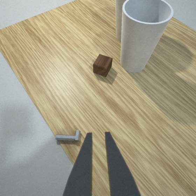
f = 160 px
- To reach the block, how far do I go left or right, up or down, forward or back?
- Right by 11 millimetres; up by 42 millimetres; forward by 161 millimetres.
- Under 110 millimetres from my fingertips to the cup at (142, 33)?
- No.
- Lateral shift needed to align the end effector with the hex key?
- Left by 42 millimetres.
